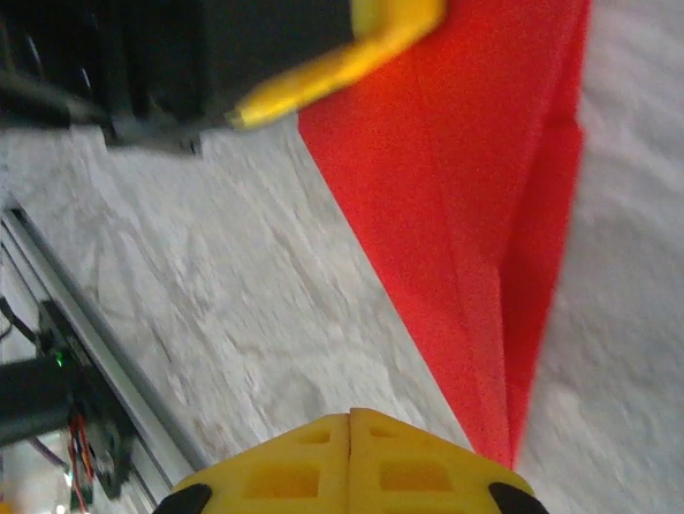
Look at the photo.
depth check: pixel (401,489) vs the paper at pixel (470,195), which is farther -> paper at pixel (470,195)
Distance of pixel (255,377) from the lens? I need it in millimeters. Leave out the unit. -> 197
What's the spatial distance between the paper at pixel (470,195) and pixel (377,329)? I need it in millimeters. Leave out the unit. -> 54
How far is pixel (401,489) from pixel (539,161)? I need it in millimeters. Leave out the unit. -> 79
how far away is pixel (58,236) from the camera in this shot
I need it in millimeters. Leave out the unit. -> 393
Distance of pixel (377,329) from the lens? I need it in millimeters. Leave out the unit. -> 147
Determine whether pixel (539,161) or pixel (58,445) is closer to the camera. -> pixel (539,161)
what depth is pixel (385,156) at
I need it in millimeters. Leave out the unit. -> 136
